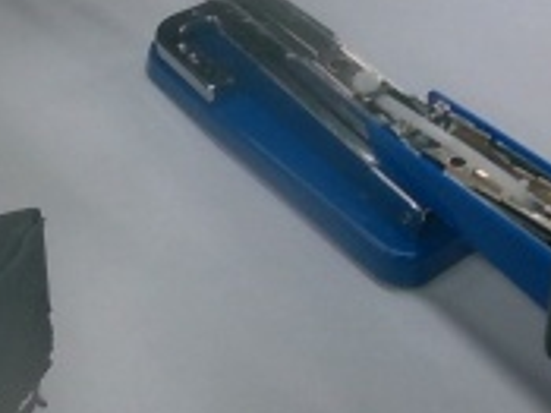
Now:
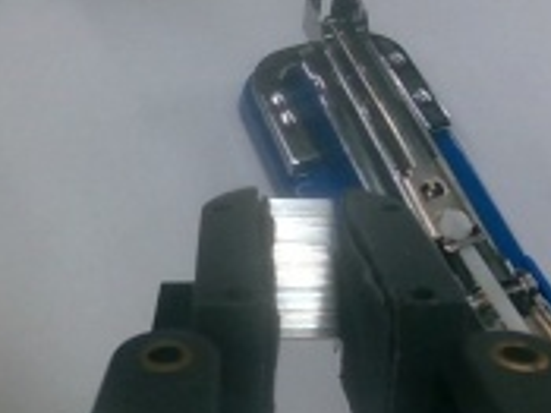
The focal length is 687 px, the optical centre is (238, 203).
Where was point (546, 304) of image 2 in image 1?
[460, 117]
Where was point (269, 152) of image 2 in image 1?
[184, 93]
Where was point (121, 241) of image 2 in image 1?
[65, 192]
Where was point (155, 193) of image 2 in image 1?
[88, 150]
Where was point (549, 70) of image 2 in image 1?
[404, 4]
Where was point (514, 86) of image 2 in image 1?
[380, 19]
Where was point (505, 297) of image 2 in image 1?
[425, 121]
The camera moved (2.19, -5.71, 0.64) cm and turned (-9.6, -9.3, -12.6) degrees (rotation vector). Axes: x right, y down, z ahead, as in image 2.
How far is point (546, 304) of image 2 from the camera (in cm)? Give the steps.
Same point in image 1: (460, 117)
Lens distortion: small
Corrected for the turn = (460, 117) rotated by (9.6, 9.3, 12.6) degrees = (629, 56)
Shift in y = 56 - 304 = -248 px
Pixels from centre = 56 - 203 = -147 px
Depth = (focal length * move down - pixels from centre * move ahead) / shift = (687 * (-5.71) - (-147) * 0.64) / (-248) = (-3922.77 - (-94.08)) / (-248) = -3828.69 / (-248) = 15.4 cm
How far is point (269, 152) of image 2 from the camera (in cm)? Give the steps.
Same point in image 1: (184, 93)
Lens distortion: small
Corrected for the turn = (184, 93) rotated by (9.6, 9.3, 12.6) degrees = (335, -27)
Shift in y = -27 - 152 = -179 px
Pixels from centre = -27 - 203 = -230 px
Depth = (focal length * move down - pixels from centre * move ahead) / shift = (687 * (-5.71) - (-230) * 0.64) / (-179) = (-3922.77 - (-147.2)) / (-179) = -3775.57 / (-179) = 21.1 cm
